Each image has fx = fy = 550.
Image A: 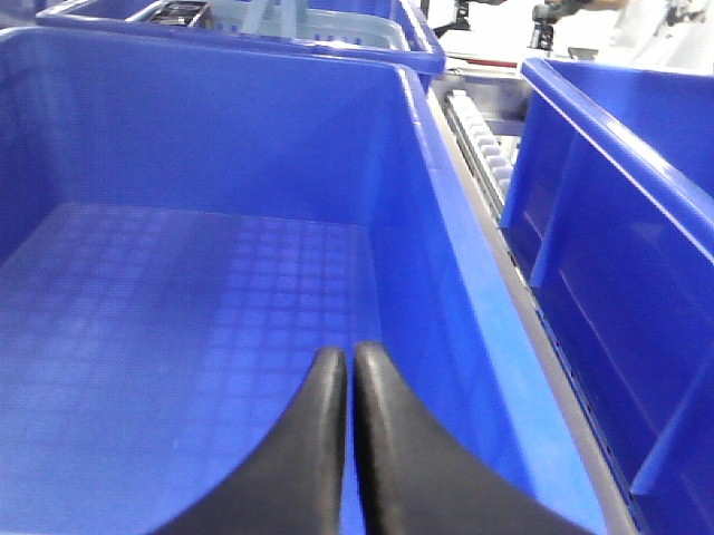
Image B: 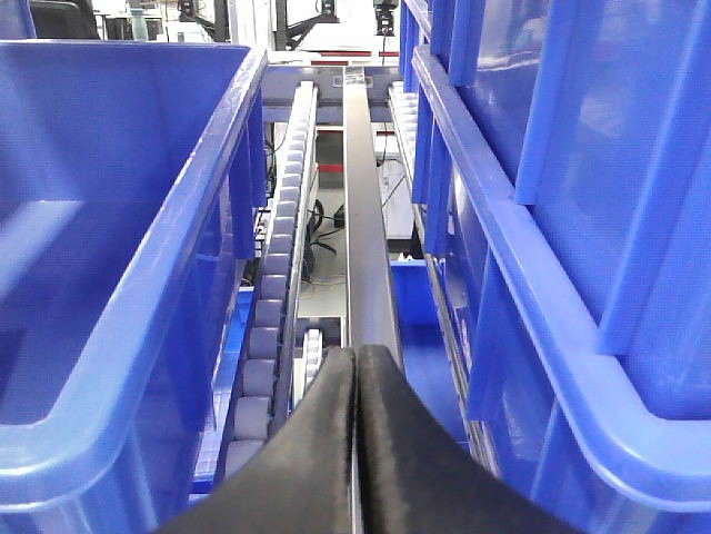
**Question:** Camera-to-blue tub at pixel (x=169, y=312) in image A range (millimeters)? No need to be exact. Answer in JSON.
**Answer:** {"estimate_mm": 400}

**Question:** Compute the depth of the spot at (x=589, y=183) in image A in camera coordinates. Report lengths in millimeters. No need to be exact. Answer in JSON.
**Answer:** {"estimate_mm": 388}

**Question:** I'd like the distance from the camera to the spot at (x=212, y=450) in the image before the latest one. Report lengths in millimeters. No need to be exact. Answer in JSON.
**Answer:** {"estimate_mm": 304}

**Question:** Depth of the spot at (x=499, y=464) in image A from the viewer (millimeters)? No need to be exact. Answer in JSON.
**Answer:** {"estimate_mm": 156}

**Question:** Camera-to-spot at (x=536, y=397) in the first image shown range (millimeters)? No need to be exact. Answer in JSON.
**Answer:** {"estimate_mm": 160}

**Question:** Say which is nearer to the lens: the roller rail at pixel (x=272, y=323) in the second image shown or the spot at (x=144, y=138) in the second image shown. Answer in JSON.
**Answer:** {"estimate": "roller rail at pixel (x=272, y=323) in the second image shown"}

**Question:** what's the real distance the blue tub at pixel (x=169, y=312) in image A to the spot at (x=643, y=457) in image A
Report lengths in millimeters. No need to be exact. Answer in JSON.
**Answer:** {"estimate_mm": 315}

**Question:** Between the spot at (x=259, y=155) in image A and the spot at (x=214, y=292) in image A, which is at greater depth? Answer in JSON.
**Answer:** {"estimate": "spot at (x=259, y=155) in image A"}

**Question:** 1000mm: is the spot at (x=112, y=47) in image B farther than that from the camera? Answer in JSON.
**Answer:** {"estimate": false}

